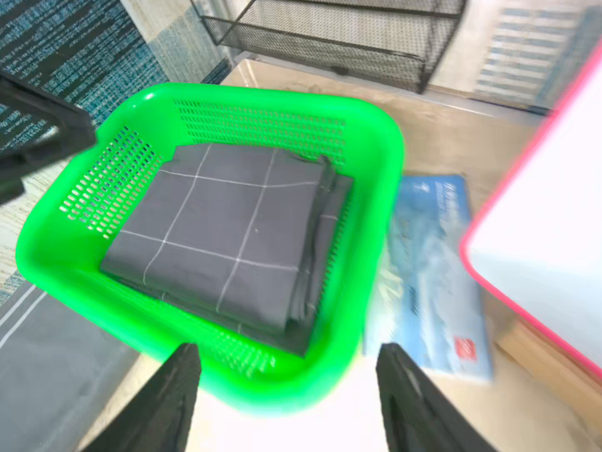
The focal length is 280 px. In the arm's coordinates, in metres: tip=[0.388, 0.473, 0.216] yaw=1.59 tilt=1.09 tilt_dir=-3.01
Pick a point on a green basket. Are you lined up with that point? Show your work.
Green basket: pixel (263, 379)
Where the gripper would land, going straight down: (325, 388)
Gap right in the image ~ -0.043 m
Gap up in the image ~ 0.005 m
Image right, in the arm's axes = (cos(yaw), sin(yaw)) = (cos(1.59), sin(1.59)) = (-0.019, 1.000)
Image up, in the arm's axes = (-sin(yaw), cos(yaw)) = (-1.000, -0.019)
Move = gap right * image right + gap up * image up = -0.043 * (-0.019, 1.000) + 0.005 * (-1.000, -0.019) = (-0.004, -0.043) m
New position = tip + move = (0.388, 0.473) + (-0.004, -0.043) = (0.384, 0.430) m
Distance to move = sqrt((-0.004)**2 + (-0.043)**2) = 0.043 m
Lined up (within 0.02 m)? 0.043 >= 0.02, so no
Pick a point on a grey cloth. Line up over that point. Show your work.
Grey cloth: pixel (222, 244)
Where the gripper would land, going straight down: (325, 388)
Gap right in the image ~ -0.118 m
Gap up in the image ~ 0.138 m
Image right, in the arm's axes = (cos(yaw), sin(yaw)) = (cos(1.59), sin(1.59)) = (-0.019, 1.000)
Image up, in the arm's axes = (-sin(yaw), cos(yaw)) = (-1.000, -0.019)
Move = gap right * image right + gap up * image up = -0.118 * (-0.019, 1.000) + 0.138 * (-1.000, -0.019) = (-0.136, -0.121) m
New position = tip + move = (0.388, 0.473) + (-0.136, -0.121) = (0.252, 0.352) m
Distance to move = sqrt((-0.136)**2 + (-0.121)**2) = 0.182 m
Already lined up (within 0.02 m)? 0.182 >= 0.02, so no
